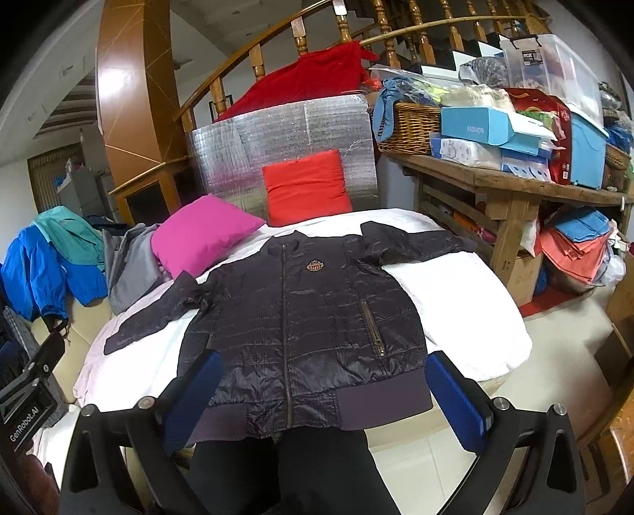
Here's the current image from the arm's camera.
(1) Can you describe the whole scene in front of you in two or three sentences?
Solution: A dark jacket is spread out face up with its sleeves open on a white-covered surface, with cushions behind it and piles of clothes to the left. To the right, a wooden table is crowded with boxes, a wicker basket and a clear plastic tub, and a wooden staircase railing rises behind it all. Parts of my black and blue grippers show at the bottom of the view.
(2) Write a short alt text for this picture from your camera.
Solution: Dark jacket laid flat in a cluttered room
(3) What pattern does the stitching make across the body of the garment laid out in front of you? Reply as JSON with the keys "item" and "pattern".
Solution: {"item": "jacket", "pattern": "horizontal quilted lines"}
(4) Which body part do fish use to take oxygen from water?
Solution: Their gills
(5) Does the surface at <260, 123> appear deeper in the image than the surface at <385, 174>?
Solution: no
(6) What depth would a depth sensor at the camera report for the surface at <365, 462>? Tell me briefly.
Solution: The camera is 11.5 inches from the surface at <365, 462>.
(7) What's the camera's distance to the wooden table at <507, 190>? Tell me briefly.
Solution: Maybe 21.4 inches.
